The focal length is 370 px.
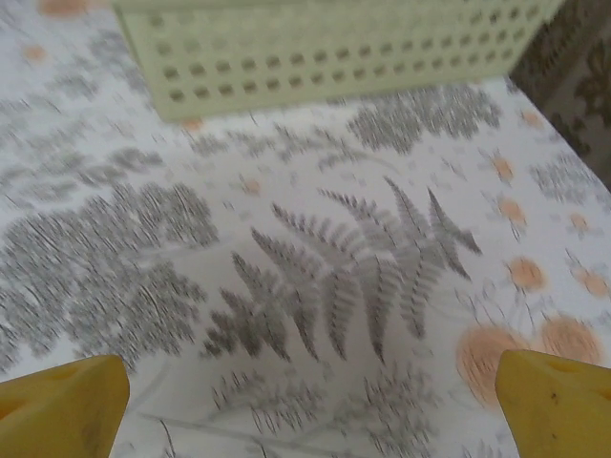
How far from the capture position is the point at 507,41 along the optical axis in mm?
262

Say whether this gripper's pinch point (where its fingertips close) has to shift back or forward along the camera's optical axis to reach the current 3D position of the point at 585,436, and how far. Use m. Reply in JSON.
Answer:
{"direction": "back", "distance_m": 0.027}

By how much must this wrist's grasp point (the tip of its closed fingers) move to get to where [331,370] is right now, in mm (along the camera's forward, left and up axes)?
(74, -9, -28)

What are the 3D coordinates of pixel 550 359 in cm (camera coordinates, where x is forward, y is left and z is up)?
(8.3, -5.4, -2.9)

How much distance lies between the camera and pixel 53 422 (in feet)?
0.23

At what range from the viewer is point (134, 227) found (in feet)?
0.66

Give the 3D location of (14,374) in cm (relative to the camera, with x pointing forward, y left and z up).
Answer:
(15.7, 12.5, -6.2)

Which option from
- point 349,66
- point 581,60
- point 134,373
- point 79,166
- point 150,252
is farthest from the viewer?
point 581,60

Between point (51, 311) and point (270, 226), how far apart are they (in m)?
0.11

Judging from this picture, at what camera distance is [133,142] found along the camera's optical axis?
0.760ft

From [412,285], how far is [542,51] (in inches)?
10.95

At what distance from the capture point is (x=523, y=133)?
264 mm

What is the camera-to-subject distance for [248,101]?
24.4cm

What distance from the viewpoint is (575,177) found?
9.63 inches

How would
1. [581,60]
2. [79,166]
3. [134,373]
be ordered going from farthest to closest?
1. [581,60]
2. [79,166]
3. [134,373]

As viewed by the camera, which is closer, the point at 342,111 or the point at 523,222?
the point at 523,222

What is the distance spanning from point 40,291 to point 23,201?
59mm

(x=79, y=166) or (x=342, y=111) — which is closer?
(x=79, y=166)

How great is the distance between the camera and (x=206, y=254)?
0.19 m

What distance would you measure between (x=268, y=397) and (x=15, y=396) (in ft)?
0.34

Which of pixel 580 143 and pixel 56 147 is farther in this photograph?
pixel 580 143

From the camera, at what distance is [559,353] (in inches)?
7.07

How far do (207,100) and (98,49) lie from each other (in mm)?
120

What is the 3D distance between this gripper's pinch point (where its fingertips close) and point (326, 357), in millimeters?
81

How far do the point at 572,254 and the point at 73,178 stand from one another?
0.953ft

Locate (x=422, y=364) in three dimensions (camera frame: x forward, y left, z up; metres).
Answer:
(0.172, -0.053, -0.063)

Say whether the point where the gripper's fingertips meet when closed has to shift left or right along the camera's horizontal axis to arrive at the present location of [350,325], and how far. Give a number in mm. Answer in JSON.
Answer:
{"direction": "right", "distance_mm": 19}
